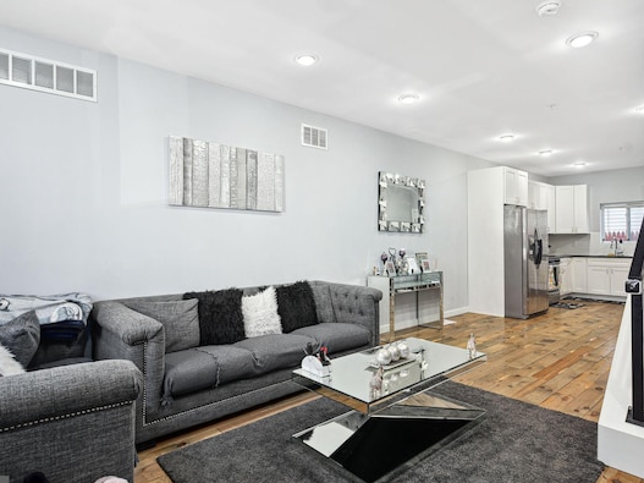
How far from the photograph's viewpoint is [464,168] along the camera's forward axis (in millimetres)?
6677

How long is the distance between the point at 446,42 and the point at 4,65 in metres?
3.08

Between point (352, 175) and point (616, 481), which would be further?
point (352, 175)

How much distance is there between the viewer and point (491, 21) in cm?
269

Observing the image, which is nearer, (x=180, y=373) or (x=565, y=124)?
(x=180, y=373)

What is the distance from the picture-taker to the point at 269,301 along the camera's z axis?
3552mm

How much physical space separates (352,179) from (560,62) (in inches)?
91.2

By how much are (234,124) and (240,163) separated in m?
0.37

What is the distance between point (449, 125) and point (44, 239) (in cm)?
447

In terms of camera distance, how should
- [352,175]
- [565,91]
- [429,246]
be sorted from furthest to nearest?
1. [429,246]
2. [352,175]
3. [565,91]

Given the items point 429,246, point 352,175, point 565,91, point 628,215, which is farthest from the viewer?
point 628,215

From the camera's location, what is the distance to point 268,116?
158 inches

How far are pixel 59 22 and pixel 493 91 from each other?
3660 mm

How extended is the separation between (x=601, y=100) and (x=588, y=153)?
2.93m

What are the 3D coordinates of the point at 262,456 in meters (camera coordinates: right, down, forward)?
(-0.34, 1.21, 2.23)

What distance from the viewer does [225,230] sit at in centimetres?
368

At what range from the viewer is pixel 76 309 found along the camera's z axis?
2.56m

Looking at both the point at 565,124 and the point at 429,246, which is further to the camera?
the point at 429,246

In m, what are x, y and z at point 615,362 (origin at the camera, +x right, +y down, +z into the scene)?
(1.71, 0.71, 2.36)

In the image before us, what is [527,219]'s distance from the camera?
246 inches

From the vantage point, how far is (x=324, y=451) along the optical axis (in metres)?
2.24

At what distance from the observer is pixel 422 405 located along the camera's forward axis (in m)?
2.90

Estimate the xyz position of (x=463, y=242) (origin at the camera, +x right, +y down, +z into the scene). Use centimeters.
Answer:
(235, 2, 667)
